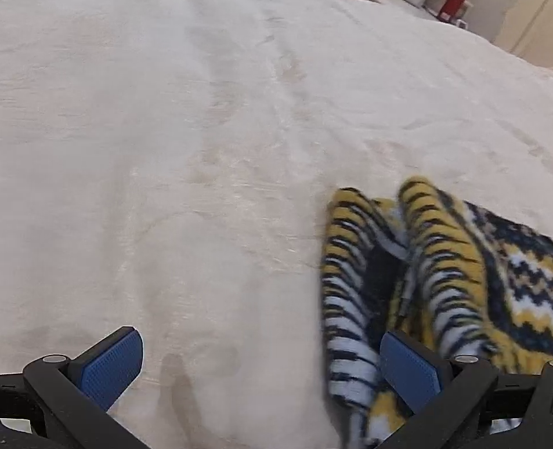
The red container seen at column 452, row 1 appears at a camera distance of 122 centimetres.
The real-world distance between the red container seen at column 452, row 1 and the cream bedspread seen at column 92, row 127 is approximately 141 centimetres.
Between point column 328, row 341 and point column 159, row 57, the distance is 20 centimetres.
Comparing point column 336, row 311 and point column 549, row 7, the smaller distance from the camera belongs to point column 336, row 311.
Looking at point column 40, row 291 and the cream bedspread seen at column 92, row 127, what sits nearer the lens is point column 40, row 291.
